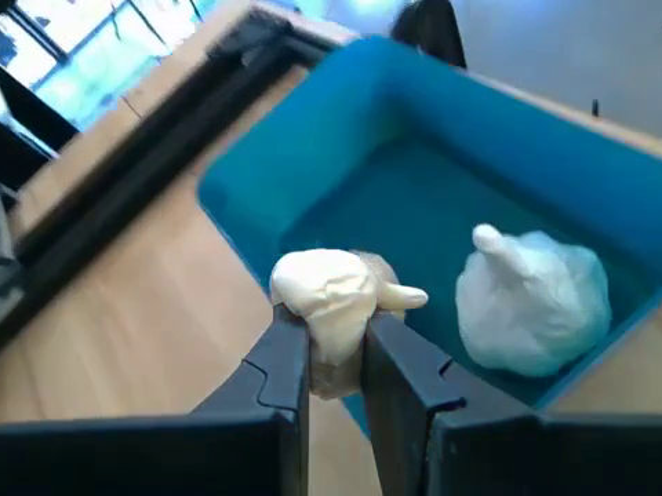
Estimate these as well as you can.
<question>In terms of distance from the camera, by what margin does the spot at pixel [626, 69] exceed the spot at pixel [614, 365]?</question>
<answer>Roughly 107.6 centimeters.</answer>
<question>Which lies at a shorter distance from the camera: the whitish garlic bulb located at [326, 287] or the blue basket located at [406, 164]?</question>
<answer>The whitish garlic bulb.</answer>
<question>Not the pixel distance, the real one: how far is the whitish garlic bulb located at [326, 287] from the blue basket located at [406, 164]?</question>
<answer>Roughly 18.3 centimeters.</answer>
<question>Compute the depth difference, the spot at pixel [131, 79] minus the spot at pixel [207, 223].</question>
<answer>Roughly 194.9 centimeters.</answer>
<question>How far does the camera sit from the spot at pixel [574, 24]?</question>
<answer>Roughly 140.8 centimeters.</answer>
